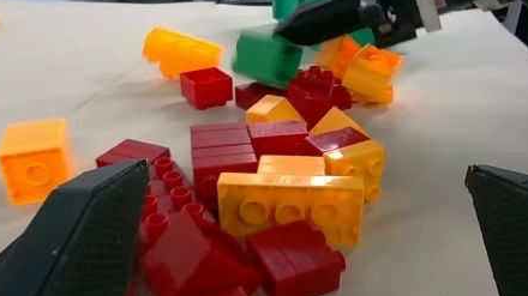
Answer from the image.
Dragging a cursor across the photo from the left edge to the right edge, which would it pass first, the green block at (269,60) or the orange brick at (34,153)? Answer in JSON.
Answer: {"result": "the orange brick"}
With a barrier placed midway between the orange brick at (34,153) and the green block at (269,60), which side of it in the image, left or right, would the arm reach to grab the orange brick at (34,153)? Answer in JSON.
Answer: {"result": "left"}
If the robot must leave behind whichever item appears nearer the top of the photo, which of the green block at (269,60) or the orange brick at (34,153) does it take? Answer in JSON.
Answer: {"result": "the orange brick"}
